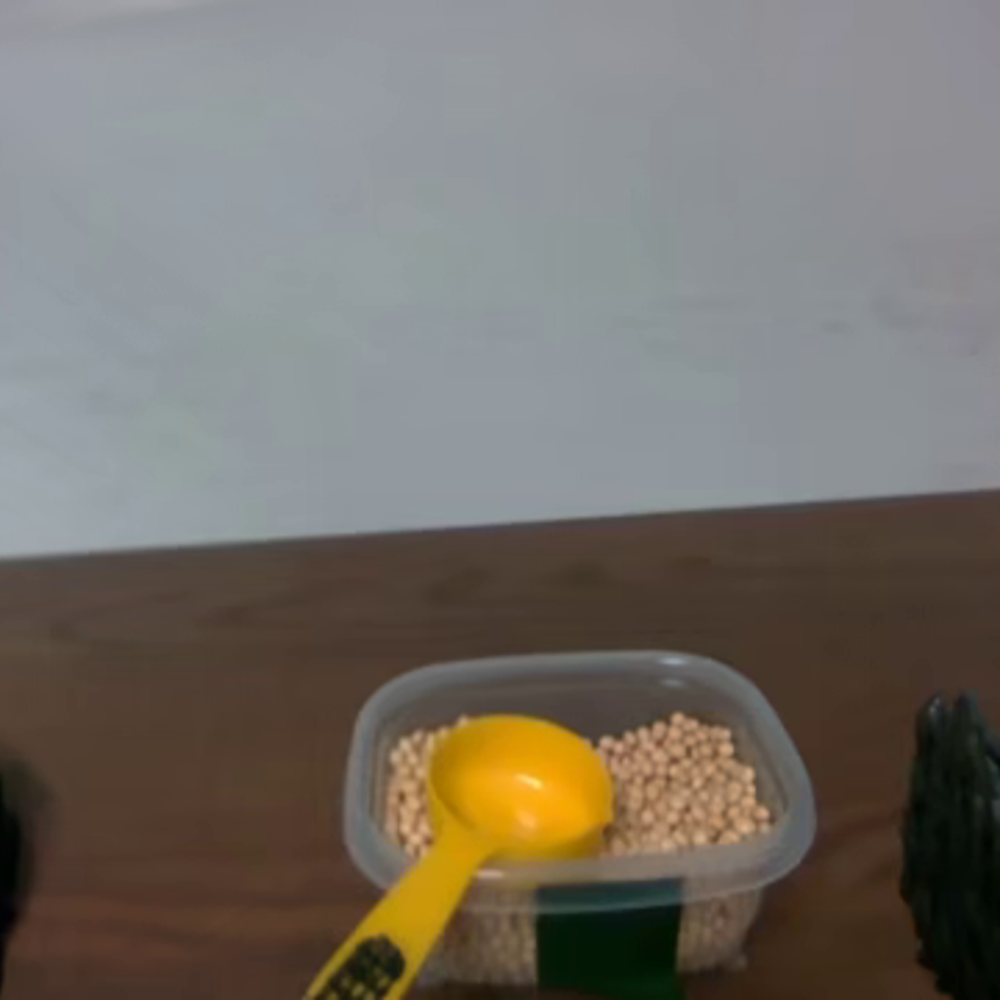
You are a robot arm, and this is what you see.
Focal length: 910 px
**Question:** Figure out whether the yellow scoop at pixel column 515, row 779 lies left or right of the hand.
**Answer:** right

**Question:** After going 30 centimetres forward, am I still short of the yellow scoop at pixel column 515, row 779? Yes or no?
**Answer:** no

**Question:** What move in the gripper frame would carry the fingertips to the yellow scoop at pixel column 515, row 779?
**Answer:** 2.8 centimetres to the right, 15.9 centimetres down, 18.4 centimetres forward

